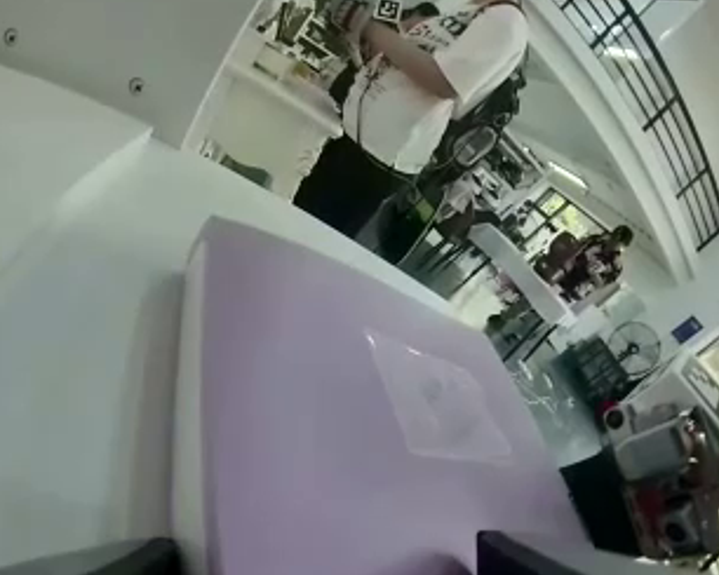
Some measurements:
Question: pixel (x=156, y=526) further from lens than pixel (x=121, y=113)
Answer: No

Question: distance from camera to pixel (x=494, y=247)? Answer in cm.
Answer: Pixel (x=494, y=247) sits about 327.1 cm away.

Question: I need the actual distance from pixel (x=271, y=113) to pixel (x=565, y=212), not the on-screen one. Answer in cm.
Answer: roughly 486.4 cm

Question: At what distance from the camera does pixel (x=271, y=113) appear? Answer in cm.
Answer: Estimated at 95.6 cm.

Question: What's the camera depth reading for pixel (x=565, y=212)? Answer in cm.
Answer: Looks like 469.2 cm.

Question: distance from pixel (x=494, y=247) to pixel (x=619, y=421)? Answer in cm.
Answer: About 321.7 cm apart.

Question: Which is nearer in depth, pixel (x=619, y=421) or pixel (x=261, y=444)?
Answer: pixel (x=261, y=444)

